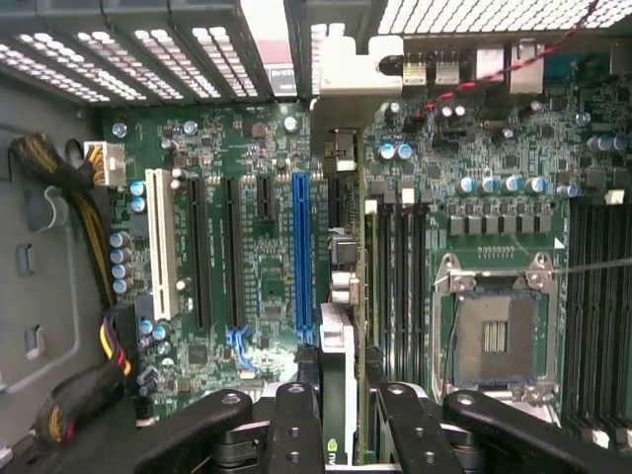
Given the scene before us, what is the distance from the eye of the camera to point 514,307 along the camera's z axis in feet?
0.766

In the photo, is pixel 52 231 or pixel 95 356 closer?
pixel 52 231

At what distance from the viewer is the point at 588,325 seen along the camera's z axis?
0.233 m

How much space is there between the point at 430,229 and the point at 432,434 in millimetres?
161

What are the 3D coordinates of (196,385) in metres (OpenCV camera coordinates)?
(-0.074, 0.089, 0.240)

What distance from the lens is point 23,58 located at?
5.86 inches

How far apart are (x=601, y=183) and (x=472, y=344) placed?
121 millimetres

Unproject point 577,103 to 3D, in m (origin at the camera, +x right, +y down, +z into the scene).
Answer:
(0.154, -0.081, 0.226)

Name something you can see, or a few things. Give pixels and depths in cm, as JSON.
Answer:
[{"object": "motherboard", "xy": [263, 256], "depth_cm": 23.3}, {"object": "CPU socket", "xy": [494, 336], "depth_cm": 23.7}, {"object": "gpu", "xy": [336, 380], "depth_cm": 12.7}]

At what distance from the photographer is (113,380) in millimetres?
185

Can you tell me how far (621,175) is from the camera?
22.3cm

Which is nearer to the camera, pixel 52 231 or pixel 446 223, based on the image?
pixel 52 231

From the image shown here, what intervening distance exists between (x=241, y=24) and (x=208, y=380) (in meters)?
0.199

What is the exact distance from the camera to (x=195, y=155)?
0.228m

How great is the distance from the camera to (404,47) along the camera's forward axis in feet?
0.653

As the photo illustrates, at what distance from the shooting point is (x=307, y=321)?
0.232m

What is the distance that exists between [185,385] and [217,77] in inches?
7.08

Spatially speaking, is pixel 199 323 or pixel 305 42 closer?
pixel 305 42
